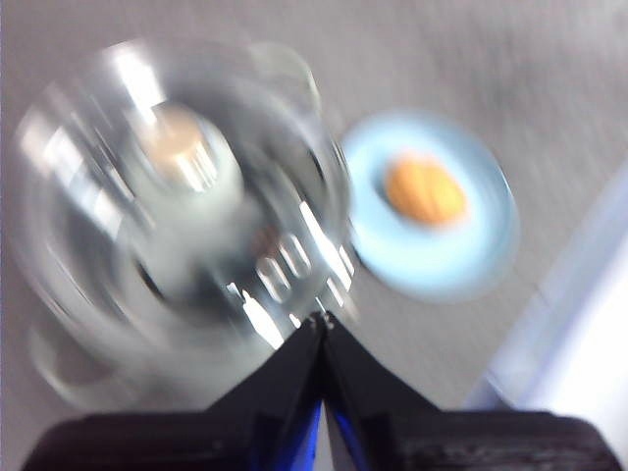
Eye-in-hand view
The photo places the surface at [486, 248] at a depth of 481 mm.
The surface at [136, 62] is farther from the camera than the surface at [211, 170] by 72 mm.
The scene depth at the surface at [112, 375] is 409 mm.
Measured point to point, the surface at [136, 62] and the surface at [486, 248] are 380 mm apart.
